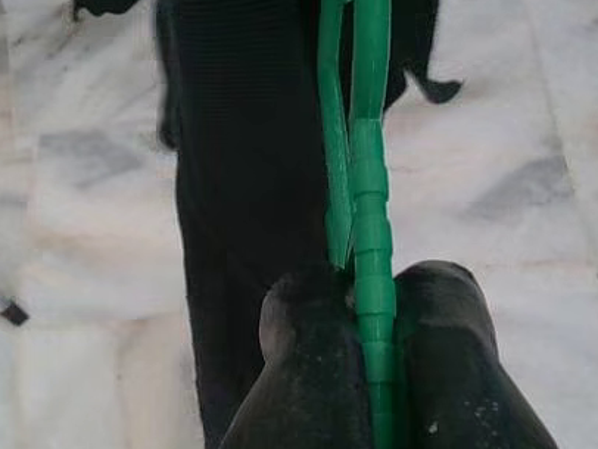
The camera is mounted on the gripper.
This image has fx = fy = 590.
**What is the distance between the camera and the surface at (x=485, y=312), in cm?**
7.9cm

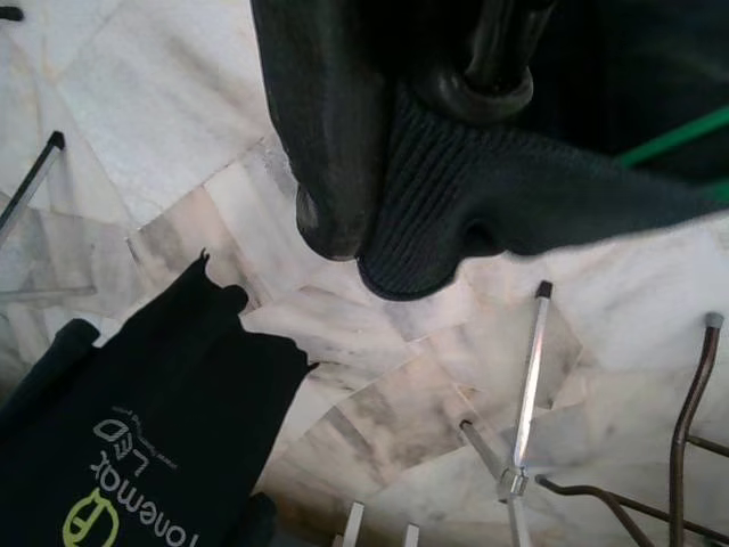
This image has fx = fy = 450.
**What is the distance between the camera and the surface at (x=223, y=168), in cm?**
87.9cm

